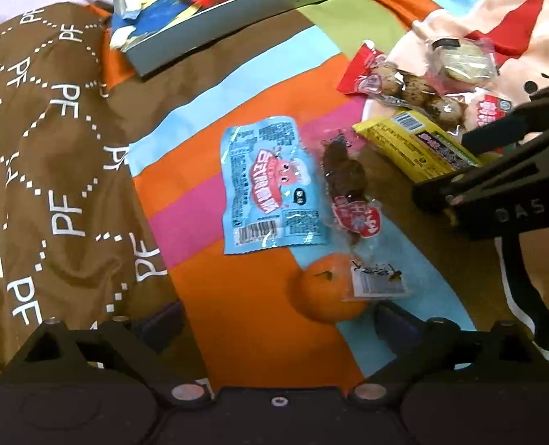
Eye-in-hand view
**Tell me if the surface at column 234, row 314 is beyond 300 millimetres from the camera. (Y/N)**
N

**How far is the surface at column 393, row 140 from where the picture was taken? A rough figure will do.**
The camera sees the surface at column 393, row 140 at a depth of 187 millimetres.

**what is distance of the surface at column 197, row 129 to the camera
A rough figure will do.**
From the lens, the surface at column 197, row 129 is about 222 millimetres away.

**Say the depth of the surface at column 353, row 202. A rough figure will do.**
The estimated depth of the surface at column 353, row 202 from the camera is 164 millimetres.

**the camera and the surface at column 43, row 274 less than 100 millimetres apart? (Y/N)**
N

